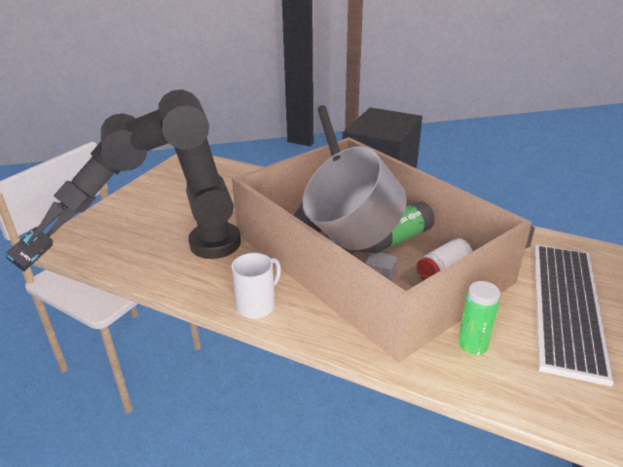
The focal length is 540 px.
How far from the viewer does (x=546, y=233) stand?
145.1 centimetres

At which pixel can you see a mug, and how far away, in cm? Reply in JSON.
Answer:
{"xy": [254, 289], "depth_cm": 114.1}

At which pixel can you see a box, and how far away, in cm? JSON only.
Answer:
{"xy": [28, 251], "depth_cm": 124.2}

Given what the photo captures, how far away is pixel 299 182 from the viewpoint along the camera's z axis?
1512 mm

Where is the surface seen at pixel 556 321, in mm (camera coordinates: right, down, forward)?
(520, 187, 1147)

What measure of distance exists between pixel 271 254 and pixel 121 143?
437 mm

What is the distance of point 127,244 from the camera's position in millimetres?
1430

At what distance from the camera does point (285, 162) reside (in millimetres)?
1449

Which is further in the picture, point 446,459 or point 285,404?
point 285,404

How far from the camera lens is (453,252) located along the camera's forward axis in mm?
1266

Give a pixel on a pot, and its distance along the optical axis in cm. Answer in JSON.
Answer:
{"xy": [349, 191], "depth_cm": 129.0}

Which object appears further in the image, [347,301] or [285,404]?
[285,404]

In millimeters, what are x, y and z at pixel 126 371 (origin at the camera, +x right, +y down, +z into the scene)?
(-753, 560, 2194)

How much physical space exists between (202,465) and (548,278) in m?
1.285

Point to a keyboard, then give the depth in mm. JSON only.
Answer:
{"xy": [569, 316], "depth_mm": 1160}

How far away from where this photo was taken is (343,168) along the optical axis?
1246mm

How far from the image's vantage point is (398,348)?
1.057m

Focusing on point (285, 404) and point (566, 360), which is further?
point (285, 404)

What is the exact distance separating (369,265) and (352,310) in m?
0.158

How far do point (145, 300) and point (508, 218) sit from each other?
852 millimetres

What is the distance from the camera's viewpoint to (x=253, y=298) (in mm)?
1154
